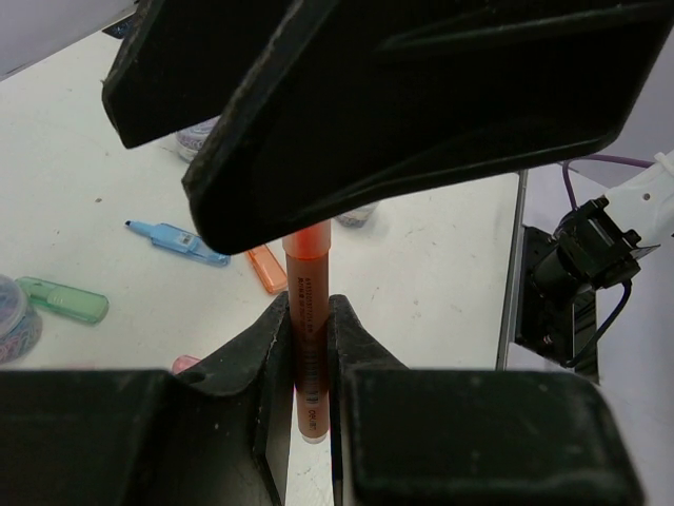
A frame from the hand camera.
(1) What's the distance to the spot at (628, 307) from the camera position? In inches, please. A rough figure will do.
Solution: 22 inches
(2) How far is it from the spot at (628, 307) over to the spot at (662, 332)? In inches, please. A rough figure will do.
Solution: 2 inches
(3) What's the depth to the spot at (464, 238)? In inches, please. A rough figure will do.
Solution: 22 inches
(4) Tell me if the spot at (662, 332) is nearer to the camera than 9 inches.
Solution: no
